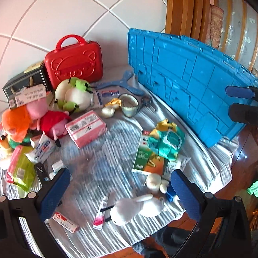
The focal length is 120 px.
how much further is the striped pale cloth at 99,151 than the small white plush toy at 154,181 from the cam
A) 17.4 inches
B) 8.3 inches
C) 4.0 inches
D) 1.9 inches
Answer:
C
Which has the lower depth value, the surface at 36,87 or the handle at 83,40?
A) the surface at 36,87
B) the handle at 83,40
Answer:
A
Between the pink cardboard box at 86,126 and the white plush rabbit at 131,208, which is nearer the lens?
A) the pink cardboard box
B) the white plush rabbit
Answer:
B
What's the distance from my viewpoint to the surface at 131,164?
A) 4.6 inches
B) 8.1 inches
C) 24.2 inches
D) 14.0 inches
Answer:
D
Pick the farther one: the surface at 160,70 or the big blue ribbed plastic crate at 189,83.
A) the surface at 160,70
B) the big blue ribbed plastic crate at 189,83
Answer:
A
